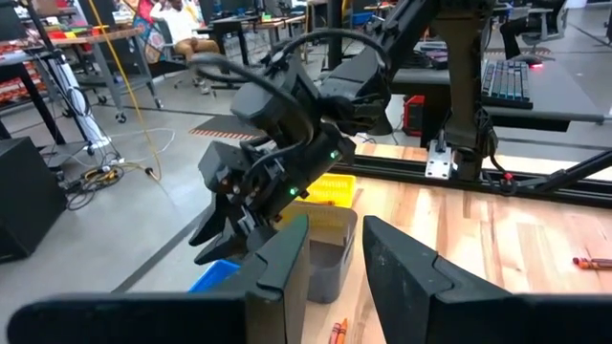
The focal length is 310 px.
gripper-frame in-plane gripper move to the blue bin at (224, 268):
0.14 m left / 0.23 m down.
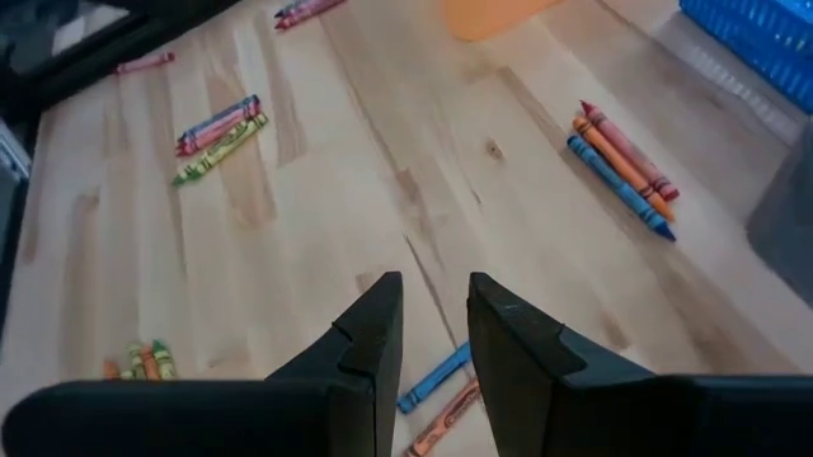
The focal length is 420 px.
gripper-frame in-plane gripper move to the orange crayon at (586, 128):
0.11 m right / 0.02 m up.
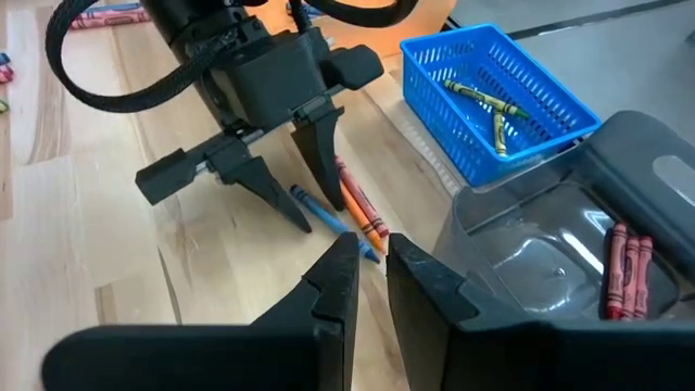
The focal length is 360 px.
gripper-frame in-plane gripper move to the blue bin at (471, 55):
0.12 m right / 0.06 m up.
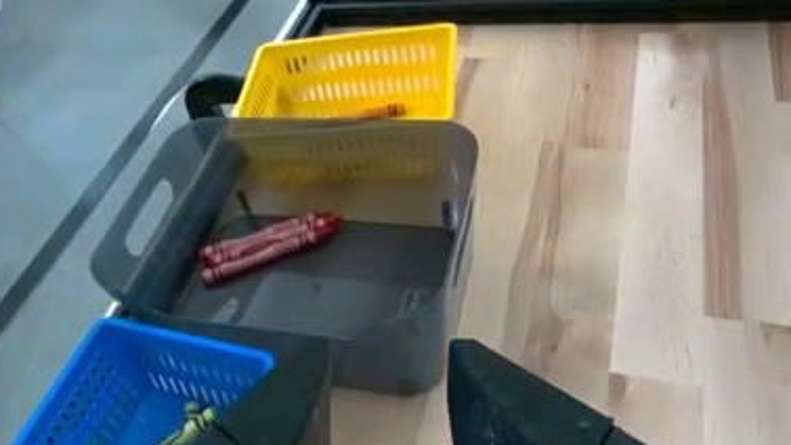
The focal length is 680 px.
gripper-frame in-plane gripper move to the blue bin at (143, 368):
0.12 m left / 0.14 m down.
